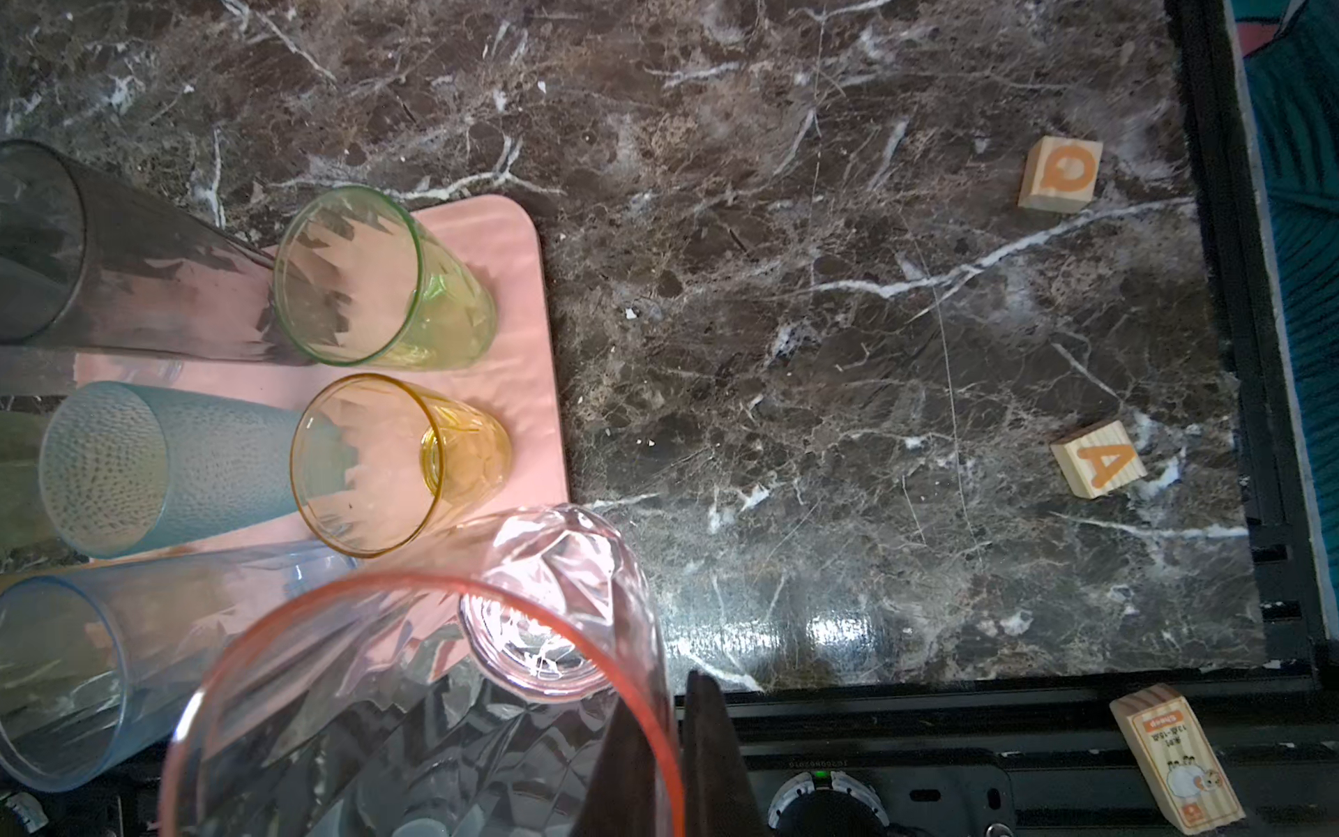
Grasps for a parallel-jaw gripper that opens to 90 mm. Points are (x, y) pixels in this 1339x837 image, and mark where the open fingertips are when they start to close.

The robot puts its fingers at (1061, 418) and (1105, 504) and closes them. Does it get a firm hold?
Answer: Yes

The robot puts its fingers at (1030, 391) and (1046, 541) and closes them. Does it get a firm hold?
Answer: No

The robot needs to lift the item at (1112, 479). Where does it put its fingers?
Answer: [[1042, 479], [1138, 437]]

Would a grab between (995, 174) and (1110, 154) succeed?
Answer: Yes

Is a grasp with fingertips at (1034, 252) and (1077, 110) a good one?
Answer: Yes

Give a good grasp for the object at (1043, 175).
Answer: [[1003, 172], [1105, 185]]

